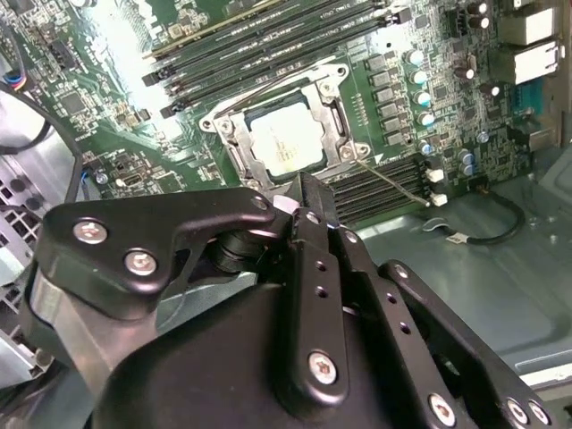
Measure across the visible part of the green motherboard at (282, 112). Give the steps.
Real size ~ 32.4 cm
Edges: (53, 112), (542, 112)
Apparent size = 542 - 53 = 489 px
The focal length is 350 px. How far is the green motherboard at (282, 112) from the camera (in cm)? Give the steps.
Depth = focal length * real size / apparent size = 350 * 32.4 / 489 = 23.2 cm
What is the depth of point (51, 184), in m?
0.273
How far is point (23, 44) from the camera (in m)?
0.213
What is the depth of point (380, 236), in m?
0.280
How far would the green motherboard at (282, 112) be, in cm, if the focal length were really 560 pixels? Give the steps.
Depth = focal length * real size / apparent size = 560 * 32.4 / 489 = 37.1 cm
